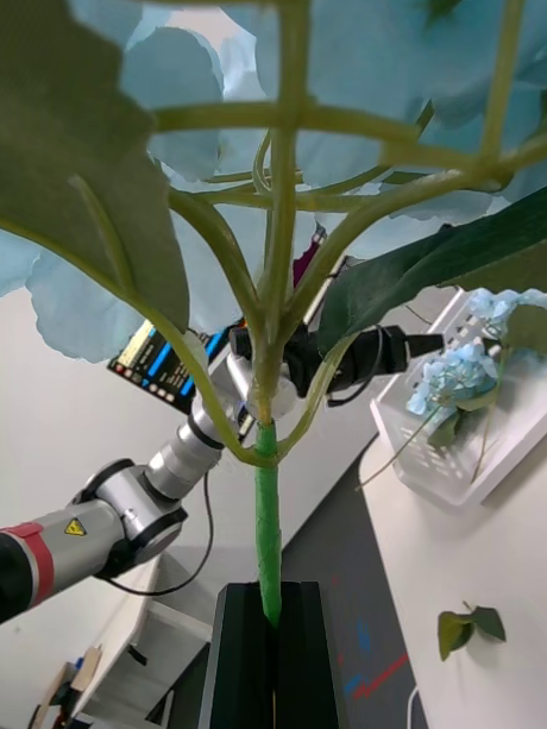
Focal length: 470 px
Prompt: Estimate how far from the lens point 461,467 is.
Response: 73 cm

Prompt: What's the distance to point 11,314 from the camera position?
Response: 228 cm

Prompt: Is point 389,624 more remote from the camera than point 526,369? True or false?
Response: true

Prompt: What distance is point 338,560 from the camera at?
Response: 239 cm

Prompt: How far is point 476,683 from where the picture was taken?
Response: 54 cm

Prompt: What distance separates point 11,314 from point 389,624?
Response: 221 cm

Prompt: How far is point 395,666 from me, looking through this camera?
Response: 169 cm

